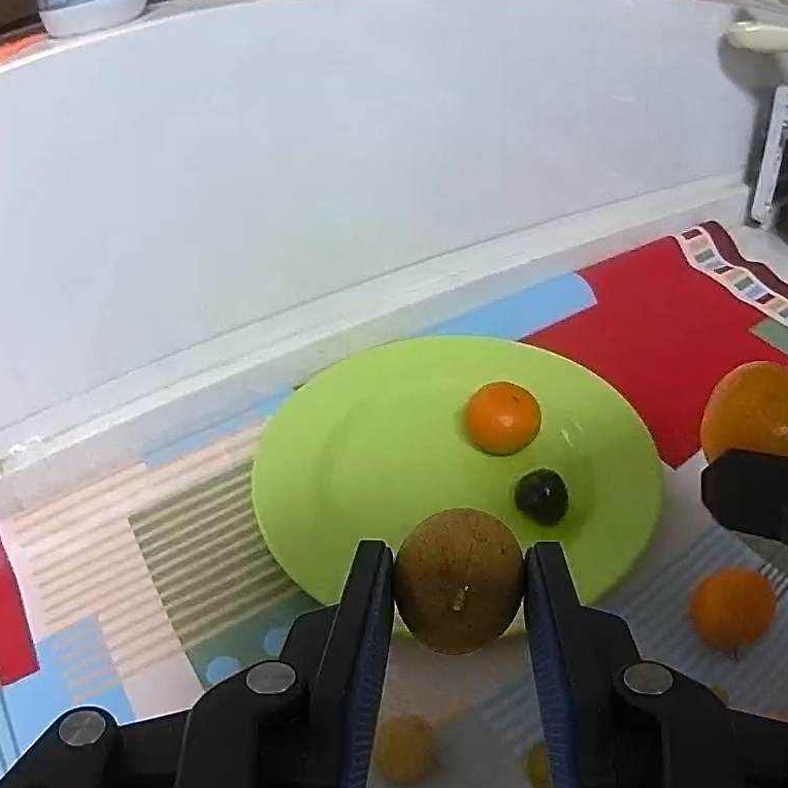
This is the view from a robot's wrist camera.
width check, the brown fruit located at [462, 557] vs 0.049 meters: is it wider No
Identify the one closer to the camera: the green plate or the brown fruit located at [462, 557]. The brown fruit
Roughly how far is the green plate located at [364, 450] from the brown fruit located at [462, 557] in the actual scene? 0.252 meters
